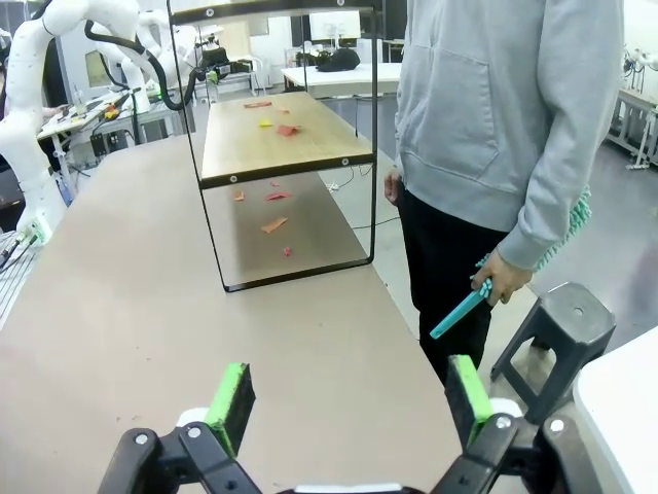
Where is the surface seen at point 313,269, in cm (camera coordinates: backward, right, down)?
(-50.1, -2.0, 1.8)

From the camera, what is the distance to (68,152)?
7.046 feet

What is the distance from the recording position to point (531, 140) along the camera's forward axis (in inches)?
19.53

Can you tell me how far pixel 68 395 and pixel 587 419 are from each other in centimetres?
58.6

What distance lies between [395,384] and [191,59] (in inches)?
37.99

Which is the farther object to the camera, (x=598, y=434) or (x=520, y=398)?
(x=520, y=398)

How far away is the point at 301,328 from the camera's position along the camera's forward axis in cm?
42.4

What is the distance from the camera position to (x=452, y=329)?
0.80m

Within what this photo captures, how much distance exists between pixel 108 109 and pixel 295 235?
92.43 inches

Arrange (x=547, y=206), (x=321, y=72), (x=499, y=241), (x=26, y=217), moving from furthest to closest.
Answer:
1. (x=321, y=72)
2. (x=26, y=217)
3. (x=499, y=241)
4. (x=547, y=206)

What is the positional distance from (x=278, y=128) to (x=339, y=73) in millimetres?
1666

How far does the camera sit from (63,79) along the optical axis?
9.184ft

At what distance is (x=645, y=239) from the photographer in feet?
6.25

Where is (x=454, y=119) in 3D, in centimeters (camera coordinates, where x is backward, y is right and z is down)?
(-53.7, 20.1, -21.6)

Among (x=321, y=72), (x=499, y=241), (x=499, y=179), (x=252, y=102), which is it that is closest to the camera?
(x=499, y=179)

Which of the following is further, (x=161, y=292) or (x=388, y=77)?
(x=388, y=77)

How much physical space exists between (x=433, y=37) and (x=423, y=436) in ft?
1.85

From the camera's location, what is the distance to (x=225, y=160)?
427 millimetres

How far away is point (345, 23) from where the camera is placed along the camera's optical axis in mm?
4031

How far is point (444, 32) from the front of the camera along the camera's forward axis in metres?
0.47

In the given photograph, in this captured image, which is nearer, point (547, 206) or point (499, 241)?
point (547, 206)

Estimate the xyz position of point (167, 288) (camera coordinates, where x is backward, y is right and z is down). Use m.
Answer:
(-0.488, -0.227, 0.046)

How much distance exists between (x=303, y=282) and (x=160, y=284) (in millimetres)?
209
